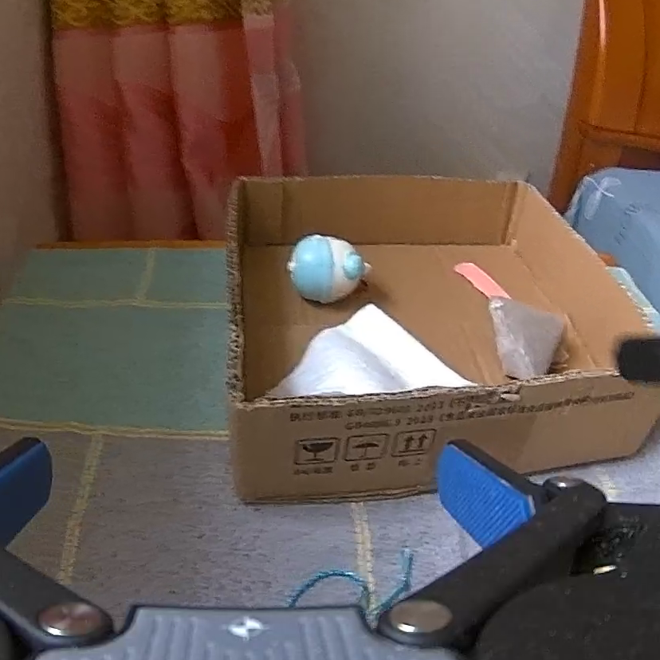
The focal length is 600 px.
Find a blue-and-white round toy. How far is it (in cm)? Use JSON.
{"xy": [324, 267], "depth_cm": 39.3}
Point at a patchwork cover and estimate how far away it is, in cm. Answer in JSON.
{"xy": [125, 486], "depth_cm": 30.8}
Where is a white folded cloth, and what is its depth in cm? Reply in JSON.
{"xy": [364, 363], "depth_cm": 33.4}
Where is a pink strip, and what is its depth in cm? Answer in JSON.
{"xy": [484, 279], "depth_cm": 44.3}
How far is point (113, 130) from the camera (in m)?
0.699
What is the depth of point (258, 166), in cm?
77.2
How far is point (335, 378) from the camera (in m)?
0.325
